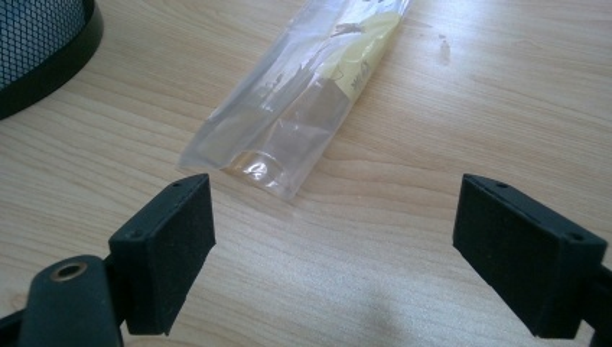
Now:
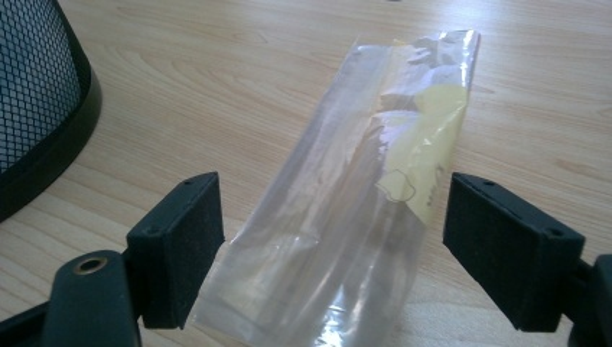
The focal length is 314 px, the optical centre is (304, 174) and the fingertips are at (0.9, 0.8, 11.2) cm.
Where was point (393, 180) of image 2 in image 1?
[327, 68]
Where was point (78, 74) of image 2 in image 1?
[84, 4]
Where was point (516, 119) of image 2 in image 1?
[446, 46]
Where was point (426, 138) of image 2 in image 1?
[360, 46]
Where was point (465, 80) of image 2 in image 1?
[402, 9]
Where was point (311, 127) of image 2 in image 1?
[276, 48]
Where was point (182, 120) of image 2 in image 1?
[171, 42]
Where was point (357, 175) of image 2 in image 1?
[305, 74]
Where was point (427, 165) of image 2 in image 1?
[356, 62]
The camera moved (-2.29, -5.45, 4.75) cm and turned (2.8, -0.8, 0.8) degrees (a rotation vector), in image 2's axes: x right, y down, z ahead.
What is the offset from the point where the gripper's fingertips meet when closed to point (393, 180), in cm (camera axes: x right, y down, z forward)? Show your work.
Same point in image 1: (327, 68)
Lens distortion: small
With the camera's turn undone = (327, 68) rotated by (-2.8, 0.8, -0.8) degrees = (330, 84)
Shift in y = 84 - 180 = -96 px
Pixels from centre = 84 - 174 = -90 px
Depth = (focal length · move down - pixels from centre · move ahead) / shift = (314 · (-5.45) - (-90) · 4.75) / (-96) = (-1711.3 - (-427.5)) / (-96) = -1283.8 / (-96) = 13.4 cm
Right of the camera = (x - centre x) · depth / focal length = (393 - 304) · 13.4 / 314 = 3.8 cm
Down from the camera = (y - centre y) · depth / focal length = (180 - 174) · 13.4 / 314 = 0.3 cm
From the fingertips = (right, down, depth) - fingertips = (3.8, 0.3, 13.4) - (0.9, 0.8, 11.2) = (2.9, -0.5, 2.2) cm
Between the fingers? no
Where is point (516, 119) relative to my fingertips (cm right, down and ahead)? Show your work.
Same point in image 1: (446, 46)
Lens distortion: small
With the camera's turn undone = (446, 46) rotated by (-2.8, 0.8, -0.8) degrees = (447, 61)
Shift in x = 447 - 516 = -69 px
Pixels from centre = 447 - 304 = 143 px
Depth = (focal length · move right - pixels from centre · move ahead) / shift = (314 · (-2.29) - 143 · 4.75) / (-69) = (-719.06 - 679.25) / (-69) = -1398.31 / (-69) = 20.3 cm
Right of the camera = (x - centre x) · depth / focal length = (516 - 304) · 20.3 / 314 = 13.7 cm
Down from the camera = (y - centre y) · depth / focal length = (119 - 174) · 20.3 / 314 = -3.6 cm
From the fingertips = (right, down, depth) - fingertips = (13.7, -3.6, 20.3) - (0.9, 0.8, 11.2) = (12.8, -4.4, 9.1) cm
Between the fingers? no
